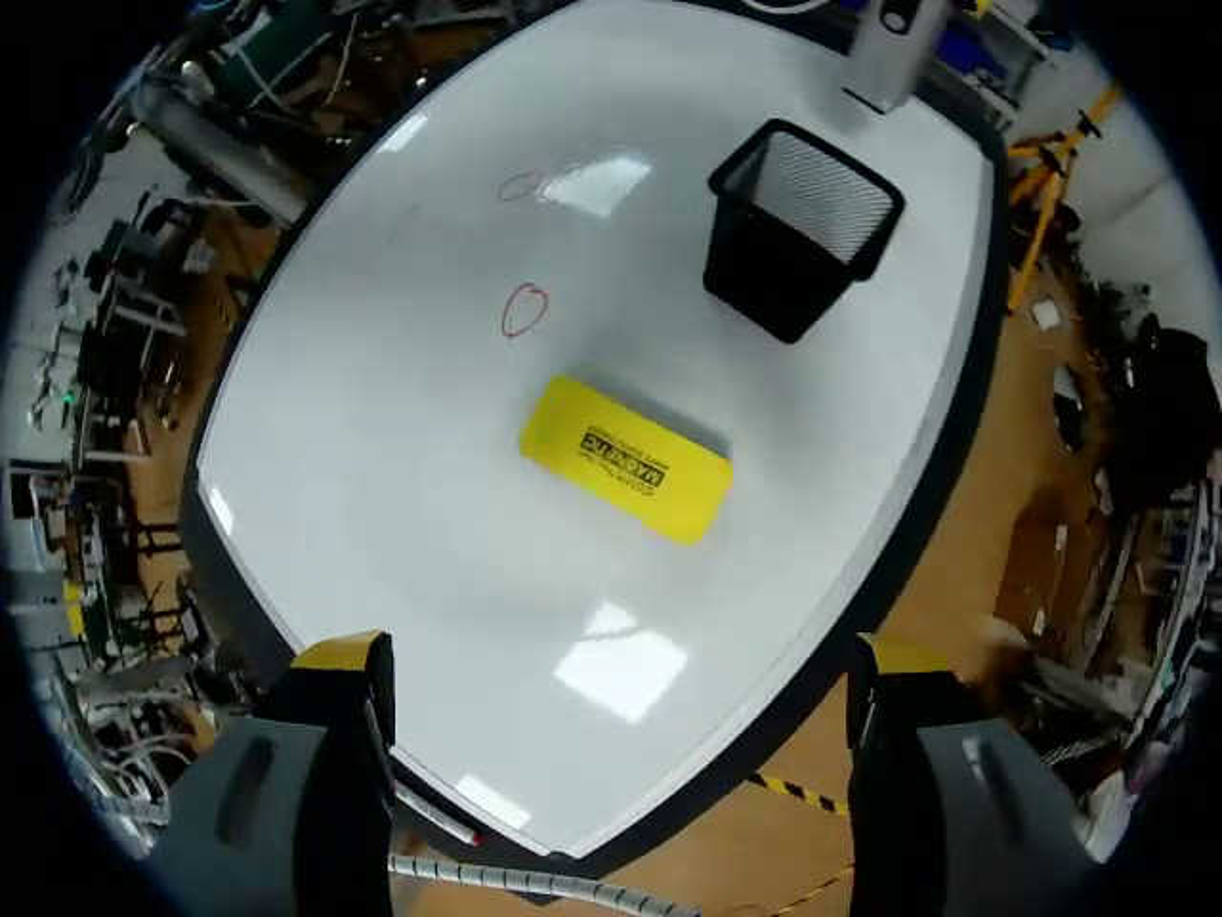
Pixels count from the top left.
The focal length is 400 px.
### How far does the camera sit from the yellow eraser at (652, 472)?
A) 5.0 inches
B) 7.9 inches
B)

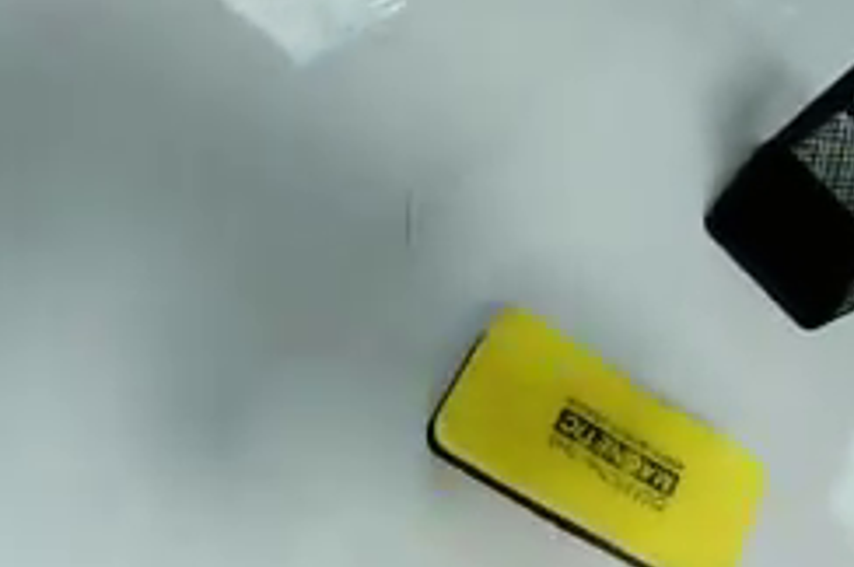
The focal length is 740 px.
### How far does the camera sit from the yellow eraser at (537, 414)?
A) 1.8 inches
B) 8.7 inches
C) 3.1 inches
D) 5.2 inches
B)

